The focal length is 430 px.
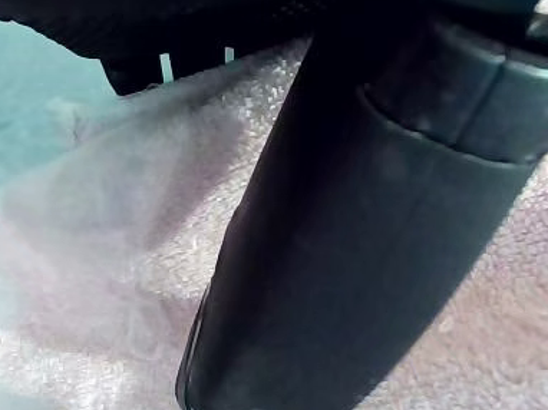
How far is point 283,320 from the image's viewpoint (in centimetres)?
6.9

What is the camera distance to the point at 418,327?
71mm

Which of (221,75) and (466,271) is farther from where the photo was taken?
(221,75)

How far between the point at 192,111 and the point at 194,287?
4.8 cm

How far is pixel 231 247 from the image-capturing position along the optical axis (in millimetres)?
73

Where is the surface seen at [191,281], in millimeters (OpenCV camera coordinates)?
(-23, 21, 121)

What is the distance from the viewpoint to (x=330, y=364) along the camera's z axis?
0.075 meters

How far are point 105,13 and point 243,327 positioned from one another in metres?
0.056

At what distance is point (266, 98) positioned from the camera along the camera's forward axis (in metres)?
0.094

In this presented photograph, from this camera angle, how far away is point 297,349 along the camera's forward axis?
72 millimetres

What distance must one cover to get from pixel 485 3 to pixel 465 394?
0.237 ft

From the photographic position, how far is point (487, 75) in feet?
0.159

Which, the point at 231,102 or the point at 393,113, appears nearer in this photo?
the point at 393,113

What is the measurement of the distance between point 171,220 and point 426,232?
0.260 feet

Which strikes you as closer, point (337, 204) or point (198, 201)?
point (337, 204)

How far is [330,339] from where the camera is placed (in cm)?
7.0

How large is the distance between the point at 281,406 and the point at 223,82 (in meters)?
0.070

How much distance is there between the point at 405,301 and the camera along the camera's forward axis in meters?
0.066

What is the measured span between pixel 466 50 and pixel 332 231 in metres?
0.027

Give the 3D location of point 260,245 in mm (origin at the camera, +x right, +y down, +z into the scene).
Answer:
(-2, 6, 66)

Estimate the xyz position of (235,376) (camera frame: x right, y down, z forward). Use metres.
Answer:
(-0.007, 0.029, 0.076)
